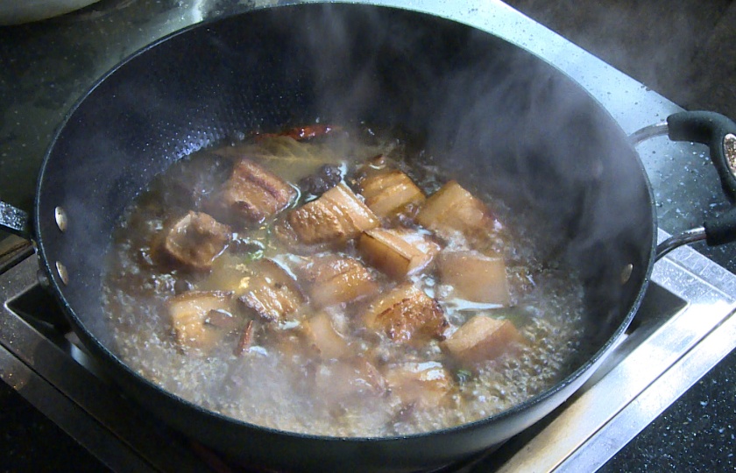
> How far from the camera would you say the browned pork chunk seen at column 331, row 218 is, in inches?
21.1
> How far from the camera would you say the braised pork seen at column 406, row 315 is, in inches?
19.5
> Report the longest visible dimension of the browned pork chunk seen at column 331, row 218. Give it in inches.
1.8
> How much is the width of the braised pork seen at column 406, row 315, in inches?
1.6
